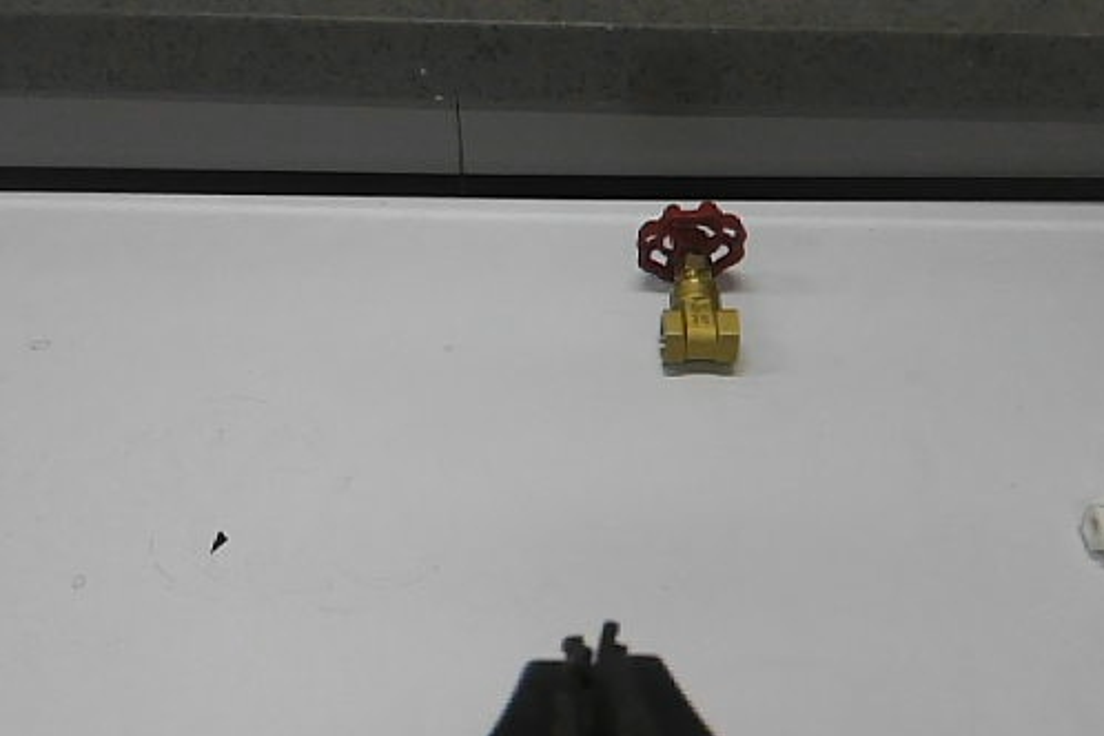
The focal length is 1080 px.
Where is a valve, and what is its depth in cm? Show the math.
Position in the image: (690, 247)
Opposite edges: (690, 209), (697, 371)
Span in the image = √((697 − 690)² + (371 − 209)²) = 162 px
Actual span ≈ 7.3 cm
Distance from the camera = focal length × actual span / span in the image = 1080 × 7.3 / 162 = 48.7 cm
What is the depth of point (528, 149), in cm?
55.8
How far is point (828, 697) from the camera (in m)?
0.383
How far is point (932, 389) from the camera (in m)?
0.487
